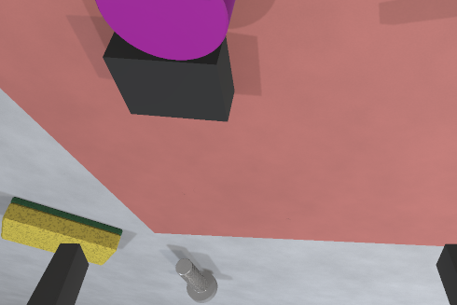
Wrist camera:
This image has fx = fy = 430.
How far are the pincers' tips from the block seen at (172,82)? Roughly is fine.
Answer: 12 cm
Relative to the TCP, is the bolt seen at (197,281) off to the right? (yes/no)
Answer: no
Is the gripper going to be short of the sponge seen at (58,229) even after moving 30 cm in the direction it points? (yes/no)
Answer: no
